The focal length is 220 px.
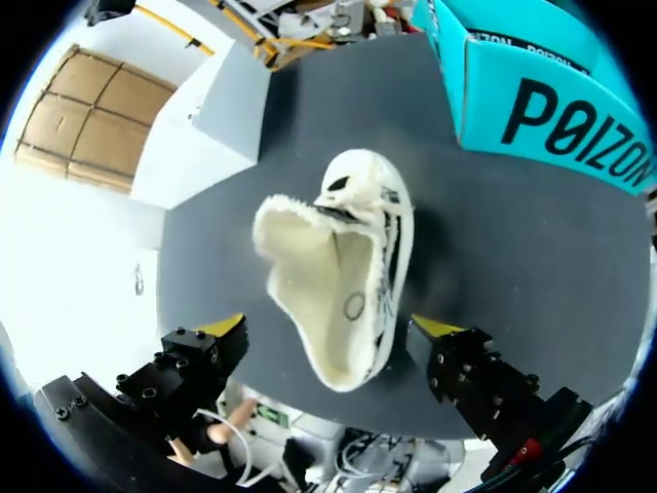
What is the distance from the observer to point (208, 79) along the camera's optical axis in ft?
1.096

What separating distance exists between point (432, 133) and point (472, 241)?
14.3 cm

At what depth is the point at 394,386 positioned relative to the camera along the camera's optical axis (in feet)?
0.676

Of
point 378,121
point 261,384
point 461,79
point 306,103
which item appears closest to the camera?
point 461,79

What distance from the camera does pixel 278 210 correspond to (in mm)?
137

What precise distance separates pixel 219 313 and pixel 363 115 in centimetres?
41.0

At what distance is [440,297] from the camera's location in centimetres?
20.3

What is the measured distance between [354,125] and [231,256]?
28.8 cm

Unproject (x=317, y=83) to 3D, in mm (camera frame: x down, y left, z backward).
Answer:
(-295, 21, -324)

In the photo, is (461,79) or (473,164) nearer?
(461,79)

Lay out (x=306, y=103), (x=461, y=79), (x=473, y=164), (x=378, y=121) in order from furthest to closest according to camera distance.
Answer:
(x=306, y=103) → (x=378, y=121) → (x=473, y=164) → (x=461, y=79)

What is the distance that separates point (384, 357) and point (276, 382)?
190 mm

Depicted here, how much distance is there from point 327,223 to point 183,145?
0.299 meters

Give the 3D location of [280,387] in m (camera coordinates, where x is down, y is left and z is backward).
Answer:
(0.220, 0.074, -0.274)

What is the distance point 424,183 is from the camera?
227mm

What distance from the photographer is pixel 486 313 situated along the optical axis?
0.580ft

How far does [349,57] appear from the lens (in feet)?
0.994

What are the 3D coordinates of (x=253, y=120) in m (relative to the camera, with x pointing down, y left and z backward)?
(-0.231, 0.143, -0.345)

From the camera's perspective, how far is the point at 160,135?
404 millimetres

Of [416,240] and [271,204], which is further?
[416,240]

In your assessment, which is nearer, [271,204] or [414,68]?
[271,204]

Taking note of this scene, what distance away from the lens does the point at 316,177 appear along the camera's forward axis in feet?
0.958

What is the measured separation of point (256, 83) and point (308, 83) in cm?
12.1
